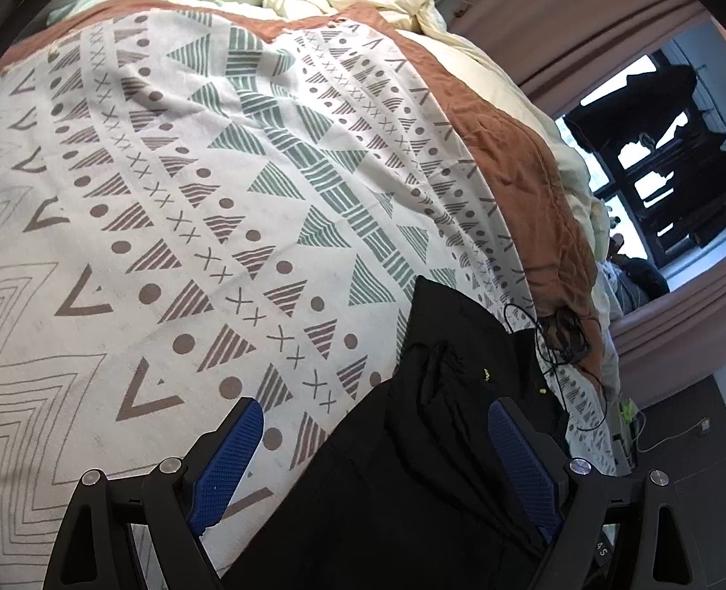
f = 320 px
Q: Where in the image do you see any bedspread, and how far from the camera (in centimeters)?
A: (192, 187), 26 centimeters
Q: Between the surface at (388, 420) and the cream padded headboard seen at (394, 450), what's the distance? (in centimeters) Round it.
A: no cream padded headboard visible
